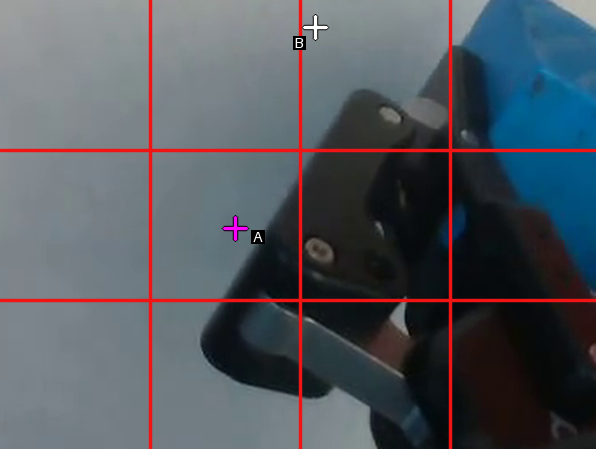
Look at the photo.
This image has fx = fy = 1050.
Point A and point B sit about 8 centimeters from each other.
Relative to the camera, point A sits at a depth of 40 centimeters.
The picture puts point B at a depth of 35 centimeters.
